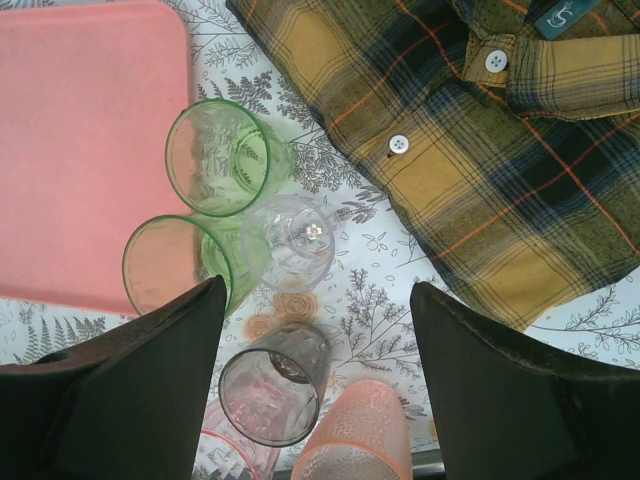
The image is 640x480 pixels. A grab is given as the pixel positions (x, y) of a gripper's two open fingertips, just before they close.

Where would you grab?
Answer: [[524, 149], [552, 78]]

